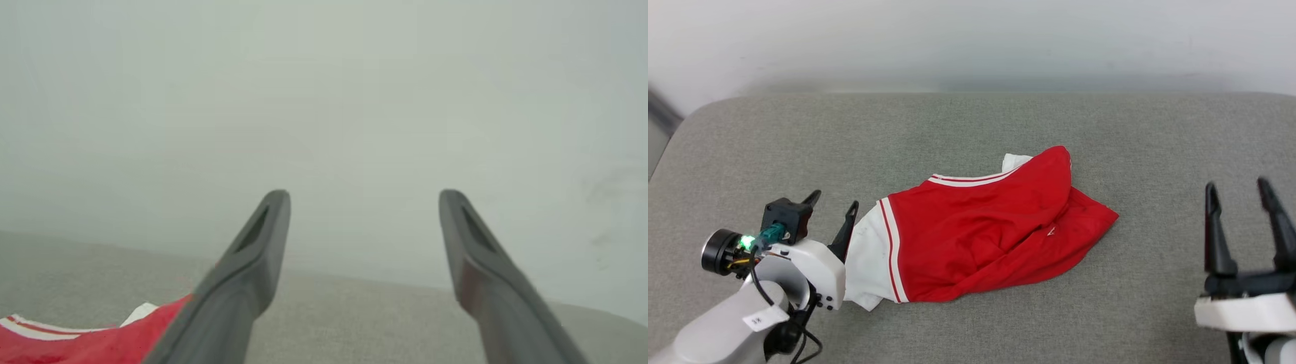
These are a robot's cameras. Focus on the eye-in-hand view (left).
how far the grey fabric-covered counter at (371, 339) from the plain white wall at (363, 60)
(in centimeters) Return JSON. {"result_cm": 39.8}
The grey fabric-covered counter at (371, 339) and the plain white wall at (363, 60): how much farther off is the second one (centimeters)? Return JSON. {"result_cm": 21.6}
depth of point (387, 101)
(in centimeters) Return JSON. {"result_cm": 58.1}
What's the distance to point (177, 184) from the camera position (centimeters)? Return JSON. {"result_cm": 69.7}
